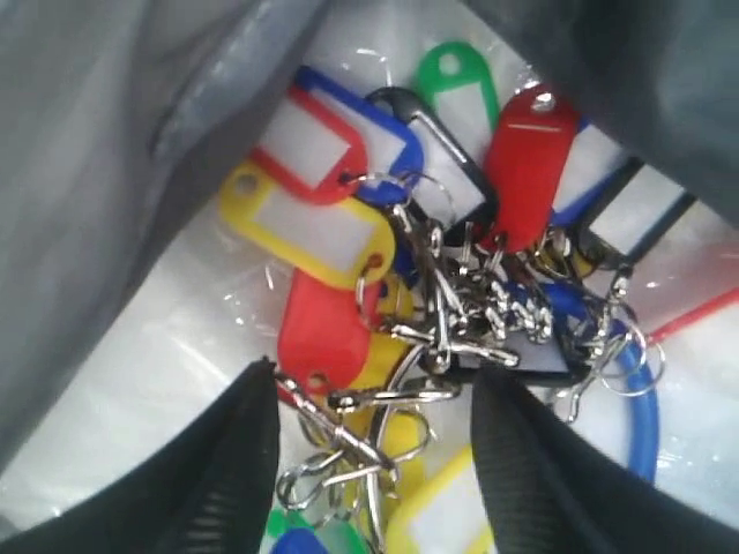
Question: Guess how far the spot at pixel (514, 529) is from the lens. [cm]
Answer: 10.5 cm

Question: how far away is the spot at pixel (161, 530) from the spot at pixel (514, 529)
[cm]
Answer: 6.6 cm

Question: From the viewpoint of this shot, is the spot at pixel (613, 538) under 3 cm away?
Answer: no

